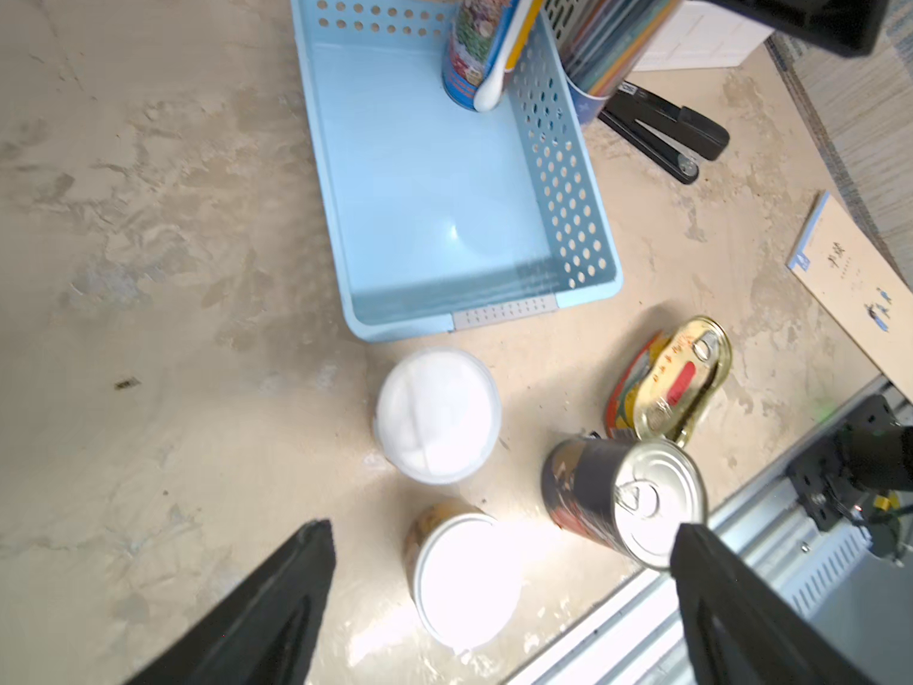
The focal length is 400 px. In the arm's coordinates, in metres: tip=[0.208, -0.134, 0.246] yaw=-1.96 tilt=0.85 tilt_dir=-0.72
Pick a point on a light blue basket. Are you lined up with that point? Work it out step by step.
Light blue basket: pixel (468, 227)
Going straight down, the gripper lands at: (406, 486)
Gap right in the picture ≈ 0.038 m
Gap up in the picture ≈ 0.209 m
Picture right, in the arm's axes = (cos(yaw), sin(yaw)) = (cos(-1.96), sin(-1.96)) = (-0.379, -0.925)
Picture up, in the arm's axes = (-sin(yaw), cos(yaw)) = (0.925, -0.379)
Move = gap right × picture right + gap up × picture up = 0.038 × (-0.379, -0.925) + 0.209 × (0.925, -0.379) = (0.179, -0.114) m
Goal = tip + move = (0.208, -0.134) + (0.179, -0.114) = (0.387, -0.248) m
Length of the move = √(0.179² + (-0.114)²) = 0.212 m
Lined up (within 0.02 m)? 0.212 ≥ 0.02, so no
